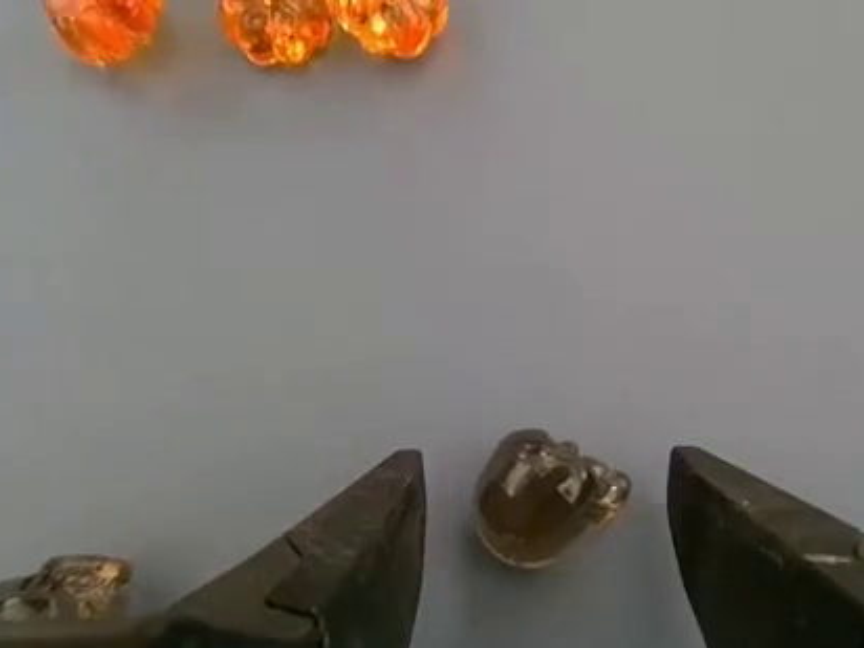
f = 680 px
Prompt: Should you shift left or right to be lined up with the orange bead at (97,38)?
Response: left

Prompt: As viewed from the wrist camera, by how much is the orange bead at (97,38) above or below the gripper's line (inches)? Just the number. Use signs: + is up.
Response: +2.8

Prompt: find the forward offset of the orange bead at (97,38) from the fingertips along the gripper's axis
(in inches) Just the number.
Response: 1.9

